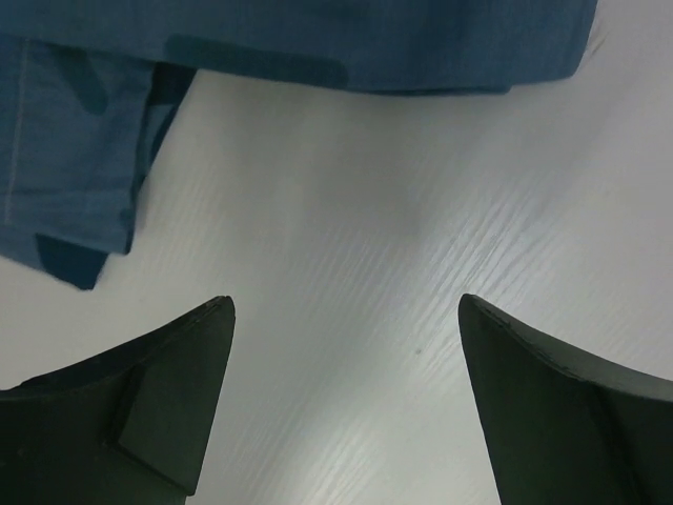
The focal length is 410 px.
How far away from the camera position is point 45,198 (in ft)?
0.551

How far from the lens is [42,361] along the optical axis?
0.712 ft

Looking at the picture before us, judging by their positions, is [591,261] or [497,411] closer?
[497,411]

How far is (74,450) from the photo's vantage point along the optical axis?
0.210 ft

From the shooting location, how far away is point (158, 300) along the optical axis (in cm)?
19.8

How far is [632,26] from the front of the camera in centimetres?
14.4

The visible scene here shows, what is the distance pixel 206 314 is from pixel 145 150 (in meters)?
0.084

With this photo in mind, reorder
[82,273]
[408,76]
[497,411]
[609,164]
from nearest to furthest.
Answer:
[497,411], [408,76], [609,164], [82,273]

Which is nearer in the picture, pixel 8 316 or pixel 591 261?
pixel 591 261

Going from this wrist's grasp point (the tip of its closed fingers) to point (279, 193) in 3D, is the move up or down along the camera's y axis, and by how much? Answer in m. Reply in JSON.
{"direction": "up", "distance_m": 0.045}

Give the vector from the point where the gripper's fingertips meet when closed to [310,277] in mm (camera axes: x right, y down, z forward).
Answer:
(-15, -8, 38)

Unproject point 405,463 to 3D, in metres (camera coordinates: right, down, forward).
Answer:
(0.035, 0.116, 0.226)

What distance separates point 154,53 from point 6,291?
150 millimetres

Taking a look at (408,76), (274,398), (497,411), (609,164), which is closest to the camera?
(497,411)

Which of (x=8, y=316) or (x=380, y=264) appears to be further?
(x=8, y=316)

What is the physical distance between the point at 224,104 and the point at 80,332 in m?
0.140

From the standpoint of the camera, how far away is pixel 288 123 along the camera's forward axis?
16.4cm

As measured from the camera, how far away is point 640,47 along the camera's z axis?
0.479 feet

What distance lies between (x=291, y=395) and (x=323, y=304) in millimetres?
57

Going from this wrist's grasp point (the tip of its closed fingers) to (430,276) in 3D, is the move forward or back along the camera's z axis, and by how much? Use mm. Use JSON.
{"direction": "forward", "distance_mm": 34}

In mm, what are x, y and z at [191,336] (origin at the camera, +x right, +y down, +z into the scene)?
(-41, 22, 111)

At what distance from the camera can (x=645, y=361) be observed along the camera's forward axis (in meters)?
0.191

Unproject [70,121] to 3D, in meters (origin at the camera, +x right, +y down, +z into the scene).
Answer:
(-0.107, -0.052, 0.160)

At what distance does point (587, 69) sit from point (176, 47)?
5.76 inches

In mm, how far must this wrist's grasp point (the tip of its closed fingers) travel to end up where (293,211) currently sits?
51

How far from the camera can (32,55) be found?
15.1 cm

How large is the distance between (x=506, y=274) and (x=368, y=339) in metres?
0.070
